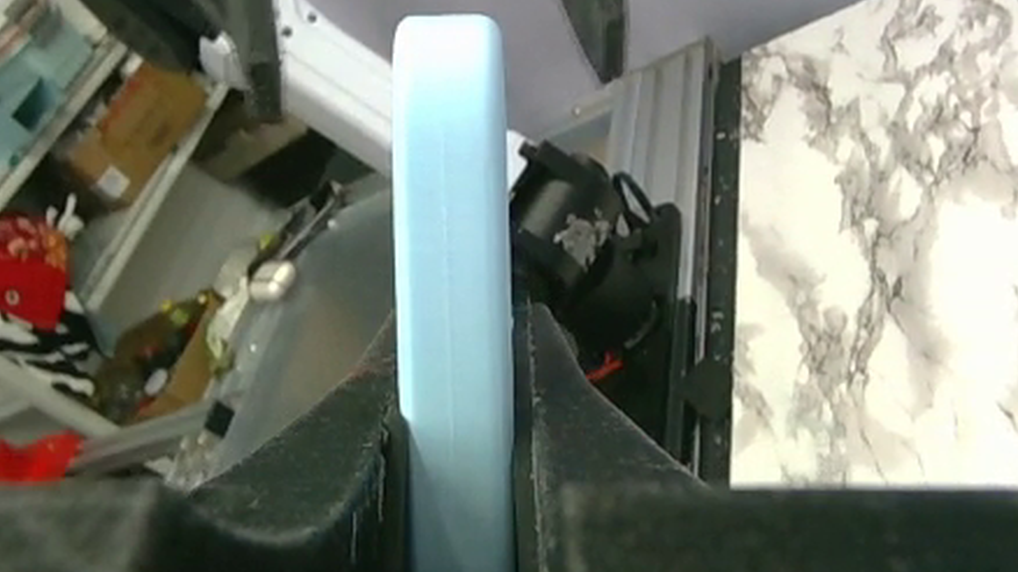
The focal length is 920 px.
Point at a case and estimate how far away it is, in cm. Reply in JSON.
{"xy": [454, 149], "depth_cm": 9.5}
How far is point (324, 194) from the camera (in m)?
1.088
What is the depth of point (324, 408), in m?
0.099
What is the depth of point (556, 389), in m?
0.104
